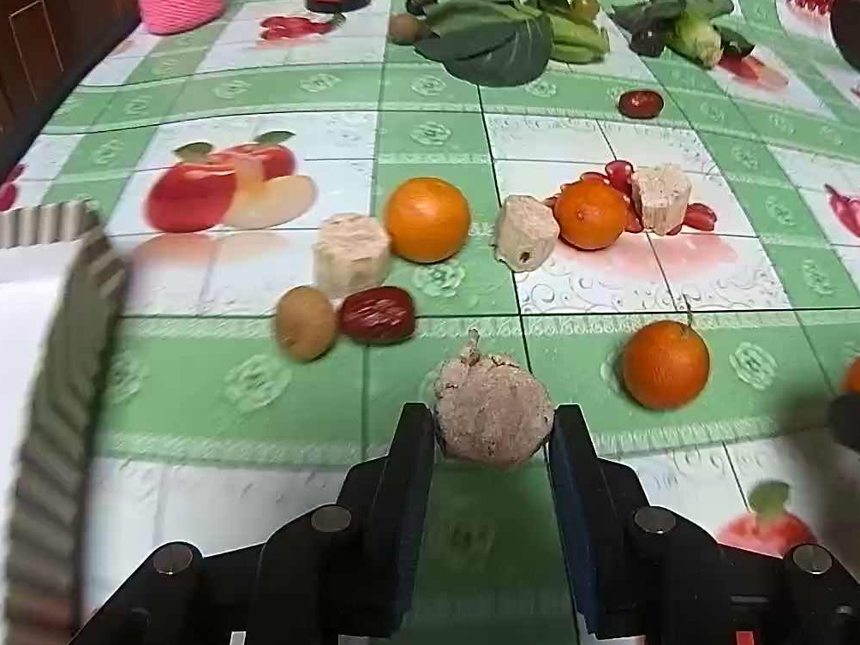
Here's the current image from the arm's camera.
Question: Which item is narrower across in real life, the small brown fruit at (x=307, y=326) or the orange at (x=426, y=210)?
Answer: The small brown fruit

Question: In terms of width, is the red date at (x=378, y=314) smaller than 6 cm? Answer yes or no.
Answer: Yes

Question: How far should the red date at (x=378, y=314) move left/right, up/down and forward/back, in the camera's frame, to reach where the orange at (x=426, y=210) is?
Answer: Right: 1.4 cm, up: 3.9 cm and forward: 1.9 cm

